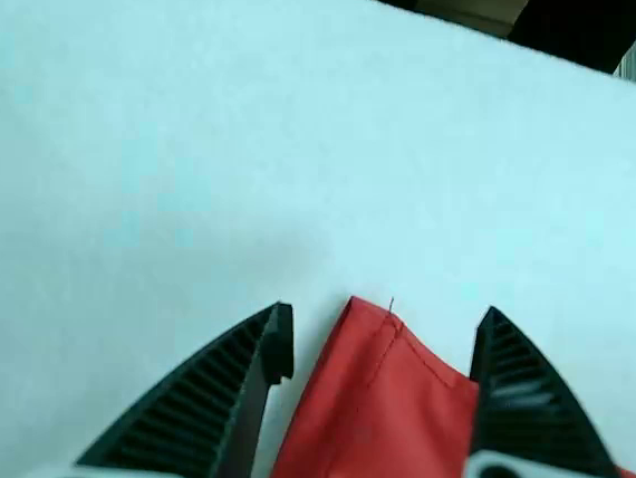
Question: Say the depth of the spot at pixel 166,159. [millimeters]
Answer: approximately 197 mm

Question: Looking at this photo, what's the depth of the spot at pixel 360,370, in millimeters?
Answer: approximately 175 mm

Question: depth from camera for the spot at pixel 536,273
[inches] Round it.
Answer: approximately 8 in

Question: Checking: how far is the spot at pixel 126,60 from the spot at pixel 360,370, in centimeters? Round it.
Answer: approximately 15 cm

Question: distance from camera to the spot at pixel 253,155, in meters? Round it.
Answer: approximately 0.20 m

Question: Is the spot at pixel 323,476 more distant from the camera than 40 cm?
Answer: nope

